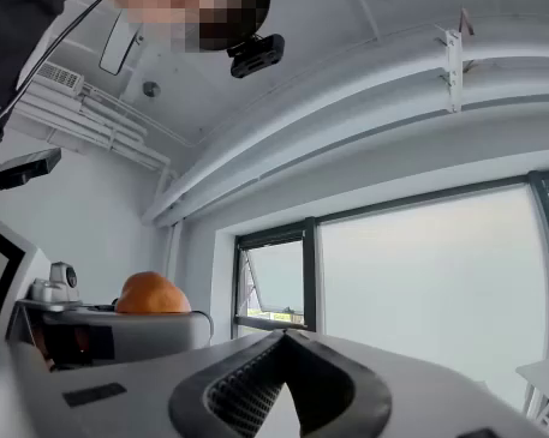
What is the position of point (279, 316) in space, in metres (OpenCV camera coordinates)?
(0.042, 0.976, 1.671)

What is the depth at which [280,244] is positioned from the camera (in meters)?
1.615

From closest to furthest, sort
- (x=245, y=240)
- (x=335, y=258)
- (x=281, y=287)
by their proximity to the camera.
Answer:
(x=335, y=258) < (x=281, y=287) < (x=245, y=240)

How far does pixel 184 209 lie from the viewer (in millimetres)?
1746

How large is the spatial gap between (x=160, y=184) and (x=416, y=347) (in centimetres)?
294.1

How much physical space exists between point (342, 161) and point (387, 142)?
0.292 metres

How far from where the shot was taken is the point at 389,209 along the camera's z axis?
1.110 metres

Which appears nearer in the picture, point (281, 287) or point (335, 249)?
point (335, 249)

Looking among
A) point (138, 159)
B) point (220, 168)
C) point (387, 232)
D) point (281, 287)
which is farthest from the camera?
point (138, 159)

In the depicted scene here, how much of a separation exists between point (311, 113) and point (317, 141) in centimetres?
14.7

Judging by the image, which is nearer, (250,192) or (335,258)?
(335,258)

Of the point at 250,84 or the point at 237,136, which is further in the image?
the point at 250,84

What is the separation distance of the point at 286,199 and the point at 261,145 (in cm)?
41.2

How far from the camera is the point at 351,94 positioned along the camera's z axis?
2.198ft

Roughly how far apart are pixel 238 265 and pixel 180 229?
2.844ft

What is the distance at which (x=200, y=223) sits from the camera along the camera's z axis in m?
2.050

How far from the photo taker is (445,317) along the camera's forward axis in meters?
0.722

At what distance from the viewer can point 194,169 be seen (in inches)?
50.17

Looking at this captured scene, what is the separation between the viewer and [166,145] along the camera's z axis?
233.6 cm

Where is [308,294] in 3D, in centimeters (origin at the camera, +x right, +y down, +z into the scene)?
(24.4, 55.1, 123.9)

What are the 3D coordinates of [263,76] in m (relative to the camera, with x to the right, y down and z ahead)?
(-0.124, -1.477, 1.647)

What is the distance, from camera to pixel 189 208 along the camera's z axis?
5.561 feet

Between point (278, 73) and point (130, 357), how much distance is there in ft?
7.215
